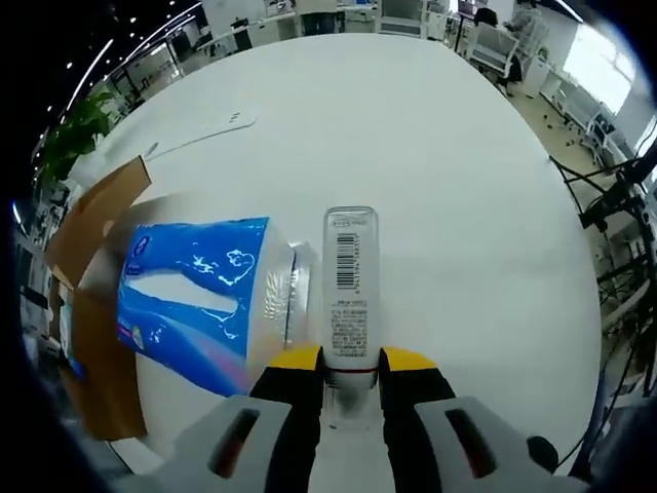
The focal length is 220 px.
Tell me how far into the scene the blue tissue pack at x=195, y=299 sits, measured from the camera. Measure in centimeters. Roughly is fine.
Around 9 centimeters.

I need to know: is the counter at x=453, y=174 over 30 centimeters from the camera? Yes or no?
no

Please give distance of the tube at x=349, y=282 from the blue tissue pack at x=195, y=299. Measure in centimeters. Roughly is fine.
That's roughly 8 centimeters.

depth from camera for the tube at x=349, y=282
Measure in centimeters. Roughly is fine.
Close to 10 centimeters.

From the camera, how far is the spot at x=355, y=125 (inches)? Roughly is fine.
It's 9 inches away.

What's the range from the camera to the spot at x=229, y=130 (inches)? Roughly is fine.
The camera is 9 inches from the spot at x=229, y=130.

